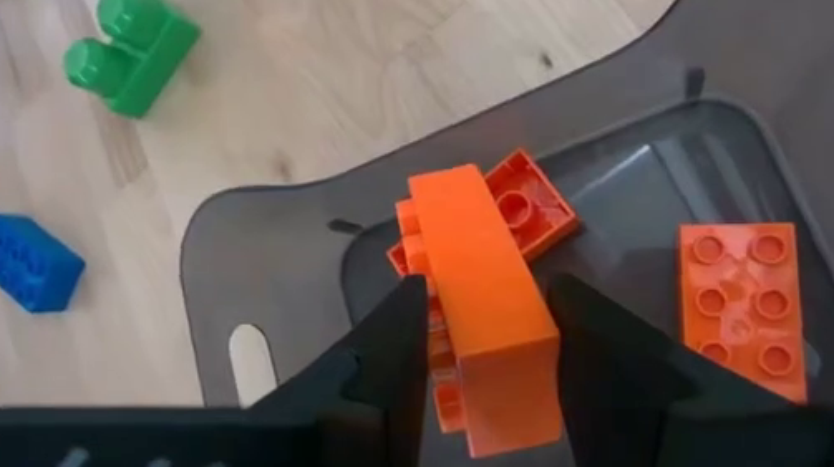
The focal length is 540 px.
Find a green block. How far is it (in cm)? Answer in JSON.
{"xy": [125, 68], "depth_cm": 27.4}
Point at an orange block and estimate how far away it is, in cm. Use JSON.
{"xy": [741, 303], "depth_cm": 15.5}
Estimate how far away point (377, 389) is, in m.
0.062
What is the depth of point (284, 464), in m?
0.036
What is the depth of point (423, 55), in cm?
23.4
